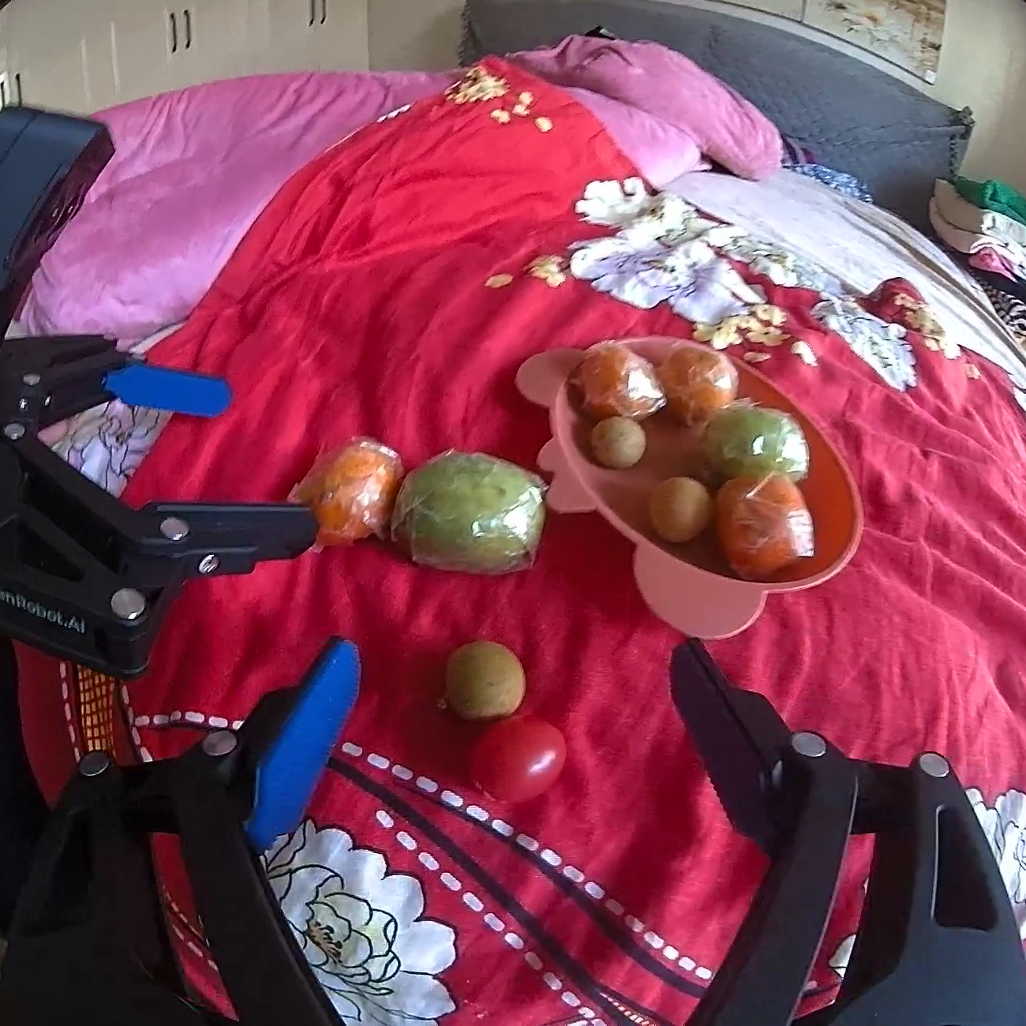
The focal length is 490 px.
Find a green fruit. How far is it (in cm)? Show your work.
Pixel: (466, 511)
Endpoints: (396, 503), (543, 521)
Size in pixels = sqrt((543 - 396)^2 + (521 - 503)^2) = 148 px
Real size: about 5.2 cm
Depth = focal length * real size / size in pixels = 490 * 5.2 / 148 = 17.2 cm
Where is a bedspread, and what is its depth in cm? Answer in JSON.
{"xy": [457, 240], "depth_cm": 35.0}
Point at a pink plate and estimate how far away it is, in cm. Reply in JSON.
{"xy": [689, 586], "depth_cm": 15.3}
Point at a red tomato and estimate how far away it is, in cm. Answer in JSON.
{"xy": [518, 757], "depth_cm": 12.5}
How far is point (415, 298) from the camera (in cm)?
27.3
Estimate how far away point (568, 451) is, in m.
0.197
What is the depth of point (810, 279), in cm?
38.2
